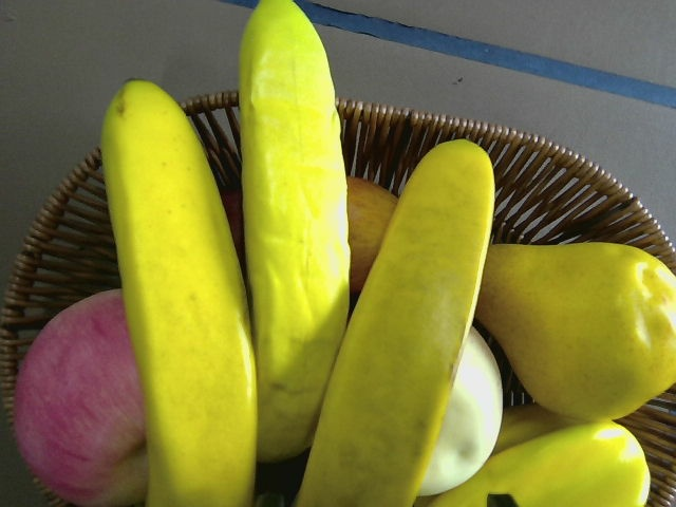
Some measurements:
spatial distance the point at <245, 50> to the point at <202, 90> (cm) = 8.3
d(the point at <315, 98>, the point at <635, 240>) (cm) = 16.1
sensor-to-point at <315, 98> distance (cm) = 17.4
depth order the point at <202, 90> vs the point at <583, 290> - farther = point at <202, 90>
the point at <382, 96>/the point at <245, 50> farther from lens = point at <382, 96>
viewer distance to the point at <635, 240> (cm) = 22.5
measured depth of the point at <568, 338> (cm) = 18.9
